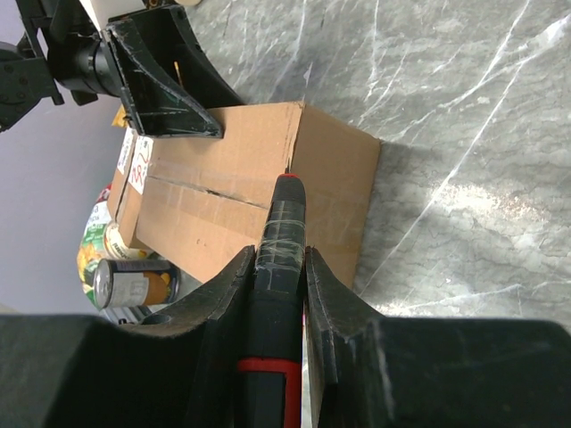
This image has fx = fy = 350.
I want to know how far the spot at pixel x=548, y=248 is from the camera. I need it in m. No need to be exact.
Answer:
About 0.22 m.
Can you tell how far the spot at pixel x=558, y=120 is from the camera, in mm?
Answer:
It's roughly 223 mm from the lens.
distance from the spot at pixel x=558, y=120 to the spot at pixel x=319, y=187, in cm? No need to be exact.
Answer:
That's roughly 16 cm.
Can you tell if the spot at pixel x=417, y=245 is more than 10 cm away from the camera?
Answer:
yep
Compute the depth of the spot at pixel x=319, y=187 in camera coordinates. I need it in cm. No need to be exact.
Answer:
Roughly 27 cm from the viewpoint.
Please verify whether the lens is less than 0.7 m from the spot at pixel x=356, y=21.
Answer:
yep
